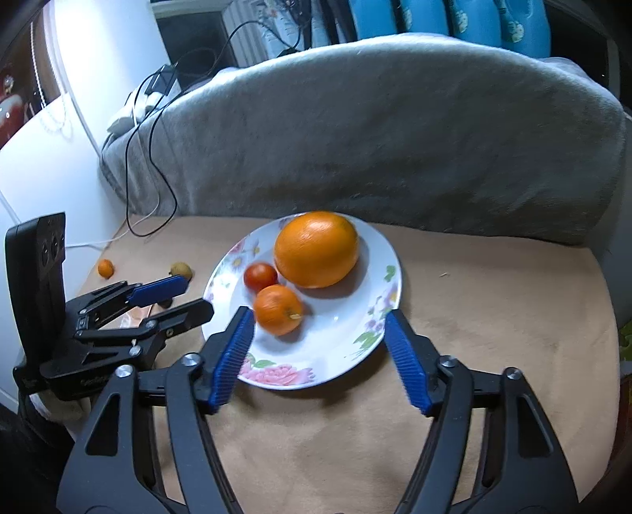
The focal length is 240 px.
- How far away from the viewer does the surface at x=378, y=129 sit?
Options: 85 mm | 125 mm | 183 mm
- 183 mm
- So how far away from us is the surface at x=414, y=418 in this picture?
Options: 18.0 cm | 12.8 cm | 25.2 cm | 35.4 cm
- 12.8 cm
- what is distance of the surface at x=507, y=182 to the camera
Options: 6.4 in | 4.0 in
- 6.4 in
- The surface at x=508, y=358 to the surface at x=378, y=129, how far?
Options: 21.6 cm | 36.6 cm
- 21.6 cm
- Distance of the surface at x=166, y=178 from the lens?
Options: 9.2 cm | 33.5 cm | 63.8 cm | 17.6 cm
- 33.5 cm
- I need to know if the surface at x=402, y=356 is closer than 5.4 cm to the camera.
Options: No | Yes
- No
